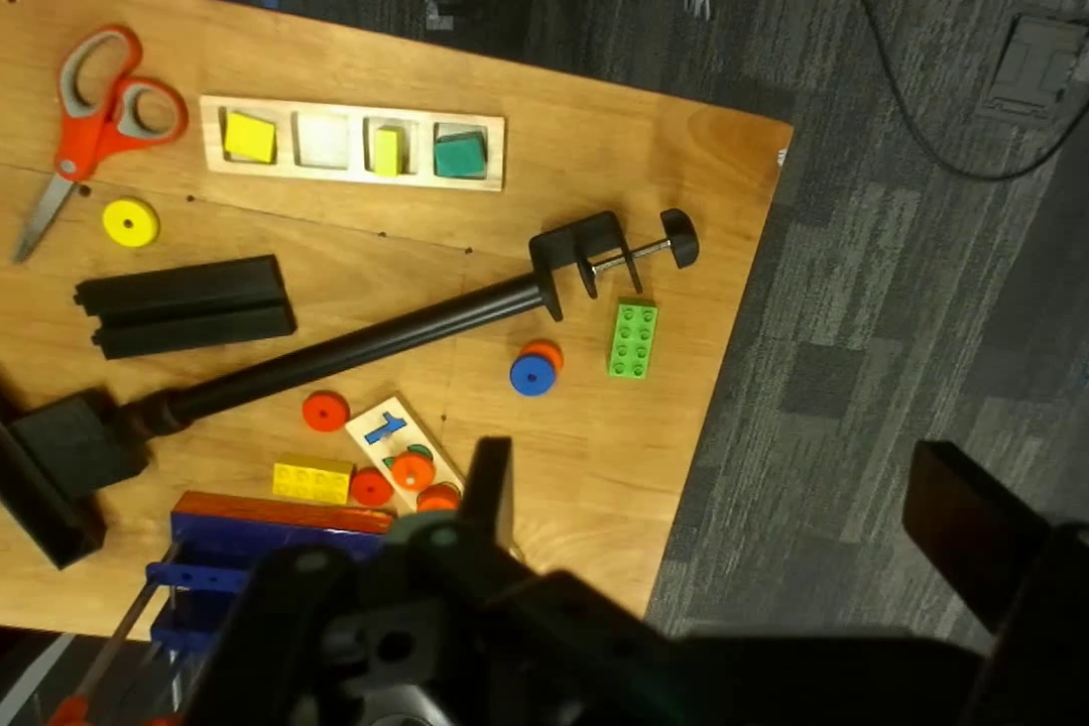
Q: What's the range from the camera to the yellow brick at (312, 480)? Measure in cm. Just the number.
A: 65.0
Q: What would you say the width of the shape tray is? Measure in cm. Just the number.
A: 5.5
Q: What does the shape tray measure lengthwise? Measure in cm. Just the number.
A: 22.1
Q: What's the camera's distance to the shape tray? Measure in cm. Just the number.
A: 55.6
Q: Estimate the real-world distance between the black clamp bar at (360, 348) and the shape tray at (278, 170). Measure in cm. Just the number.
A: 14.6
